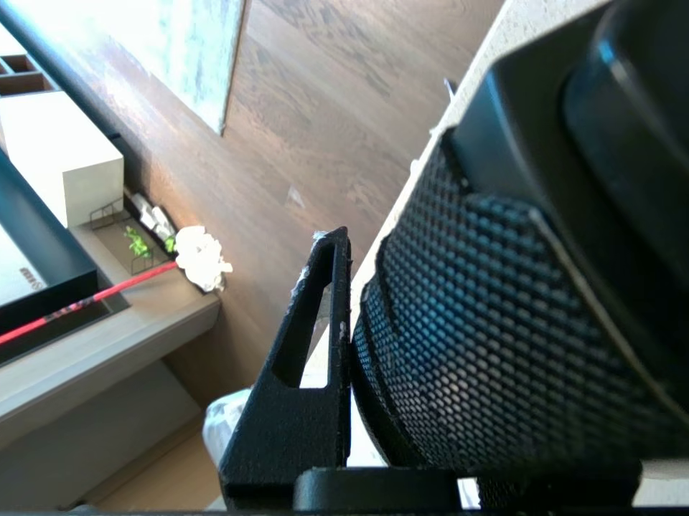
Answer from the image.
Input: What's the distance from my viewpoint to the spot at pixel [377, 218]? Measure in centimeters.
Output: Looking through the camera, the spot at pixel [377, 218] is about 160 cm away.
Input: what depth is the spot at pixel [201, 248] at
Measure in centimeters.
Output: The camera's distance to the spot at pixel [201, 248] comes out to 240 cm.
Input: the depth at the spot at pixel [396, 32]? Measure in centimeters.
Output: The spot at pixel [396, 32] lies at roughly 129 cm from the camera.
